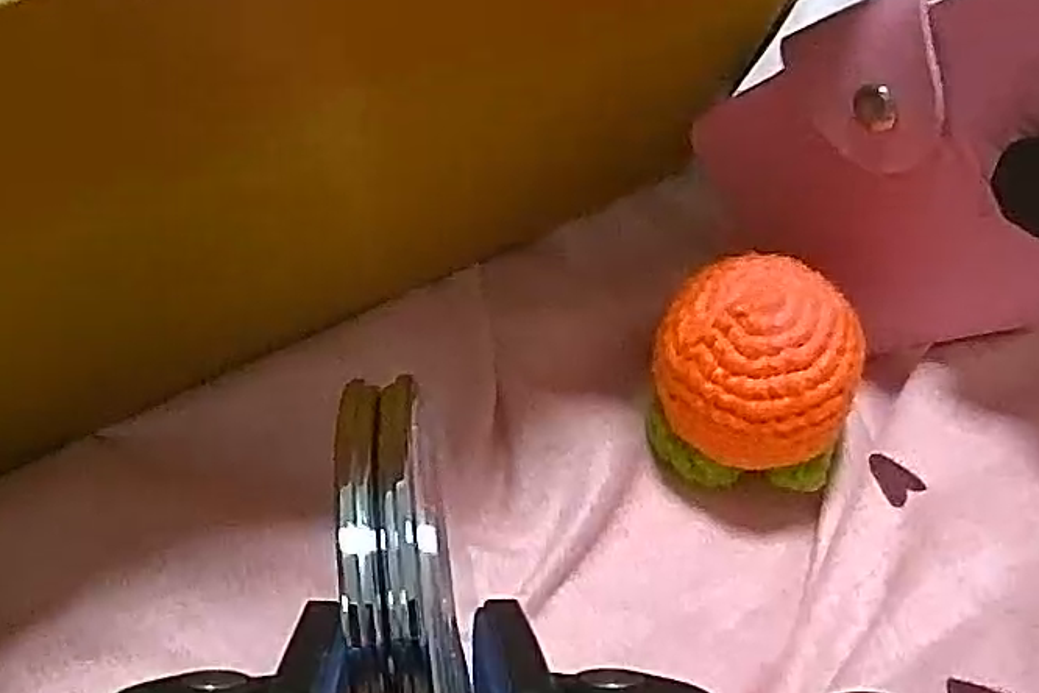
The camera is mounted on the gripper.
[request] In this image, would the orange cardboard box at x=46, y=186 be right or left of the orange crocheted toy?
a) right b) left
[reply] b
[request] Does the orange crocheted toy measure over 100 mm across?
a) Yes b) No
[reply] b
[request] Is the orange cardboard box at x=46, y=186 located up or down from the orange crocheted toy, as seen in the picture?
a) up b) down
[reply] a
